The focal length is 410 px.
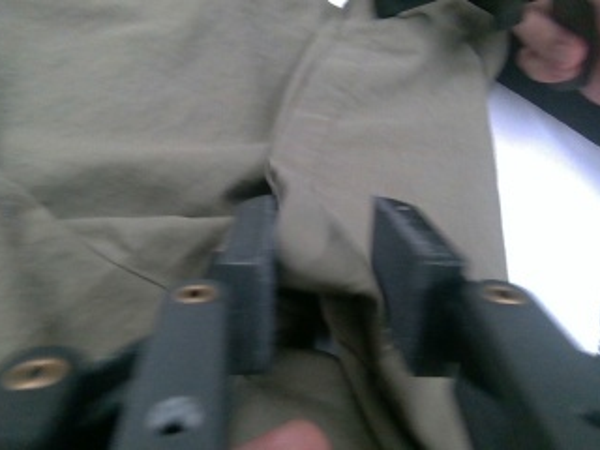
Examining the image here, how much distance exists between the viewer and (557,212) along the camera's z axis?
235mm

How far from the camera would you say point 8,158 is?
14.3 centimetres

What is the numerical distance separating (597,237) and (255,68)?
0.692 feet

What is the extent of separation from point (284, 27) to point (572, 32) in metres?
0.162

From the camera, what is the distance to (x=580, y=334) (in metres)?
0.191

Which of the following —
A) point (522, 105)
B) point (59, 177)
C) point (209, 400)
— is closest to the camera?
point (209, 400)

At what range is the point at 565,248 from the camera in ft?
0.725

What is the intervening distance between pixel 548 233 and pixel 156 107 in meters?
0.211

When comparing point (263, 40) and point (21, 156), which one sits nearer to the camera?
point (21, 156)

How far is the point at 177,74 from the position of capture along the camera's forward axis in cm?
19.7

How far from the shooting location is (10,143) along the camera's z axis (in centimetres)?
15.0

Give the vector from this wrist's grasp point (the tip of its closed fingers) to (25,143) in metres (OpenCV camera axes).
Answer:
(-0.111, -0.033, 0.040)

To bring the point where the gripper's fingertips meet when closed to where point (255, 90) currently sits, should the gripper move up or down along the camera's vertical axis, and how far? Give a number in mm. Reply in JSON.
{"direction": "up", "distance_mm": 70}

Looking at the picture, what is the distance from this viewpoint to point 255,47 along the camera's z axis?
222mm

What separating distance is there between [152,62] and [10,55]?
0.062 metres

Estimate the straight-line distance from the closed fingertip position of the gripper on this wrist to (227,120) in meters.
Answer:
0.102

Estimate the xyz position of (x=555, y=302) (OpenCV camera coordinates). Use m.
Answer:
(0.121, 0.037, 0.198)

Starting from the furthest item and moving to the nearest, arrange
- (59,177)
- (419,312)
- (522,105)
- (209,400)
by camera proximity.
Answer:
(522,105)
(59,177)
(419,312)
(209,400)

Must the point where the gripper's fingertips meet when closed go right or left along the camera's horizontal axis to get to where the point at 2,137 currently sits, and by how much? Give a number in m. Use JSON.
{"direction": "left", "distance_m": 0.119}

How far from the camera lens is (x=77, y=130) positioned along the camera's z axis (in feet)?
0.532

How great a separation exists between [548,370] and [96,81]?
0.646 ft

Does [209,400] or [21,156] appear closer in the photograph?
[209,400]

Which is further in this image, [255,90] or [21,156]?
[255,90]

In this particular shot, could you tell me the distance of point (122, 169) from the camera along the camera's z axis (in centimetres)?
14.8

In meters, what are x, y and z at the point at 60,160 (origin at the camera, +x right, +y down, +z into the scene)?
(-0.087, -0.024, 0.144)

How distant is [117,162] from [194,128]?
44 millimetres

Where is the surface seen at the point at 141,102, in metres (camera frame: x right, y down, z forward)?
(-0.072, -0.056, 0.181)
